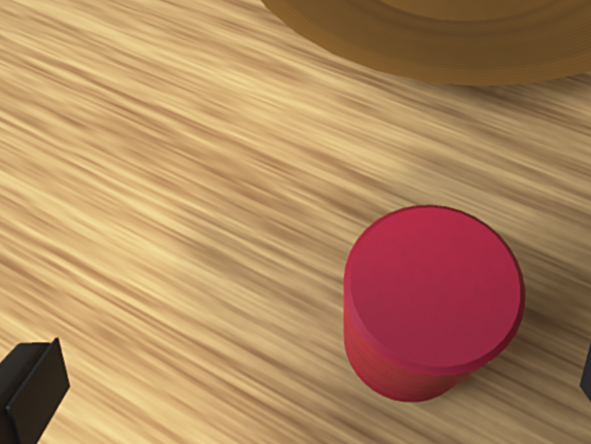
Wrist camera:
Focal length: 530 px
How much farther into the scene does the spot at pixel <179, 193> lie than the cylinder at <428, 301>? Tell me briefly.
Answer: About 7.4 cm.
Camera-to-spot at pixel <200, 264> range? Tell me briefly.
Answer: It's roughly 16.6 cm from the lens.
how far apart the cylinder at <428, 301> and the spot at pixel <211, 236>
Tell me briefly.
Answer: They're about 8.6 cm apart.
Length of the straight line joining the spot at pixel <179, 193> and the spot at pixel <200, 264>? Tell me briefly.
Answer: 2.7 cm or so.
What's the distance to the spot at pixel <539, 330> from the camera position? Tell me briefly.
Answer: I'd say 14.9 cm.
Distance of the spot at pixel <459, 234> from the lens? Tell me briefly.
Answer: 10.8 cm or so.
What's the camera depth reading for the spot at pixel <211, 236>? Tell me briefly.
Answer: I'd say 16.9 cm.
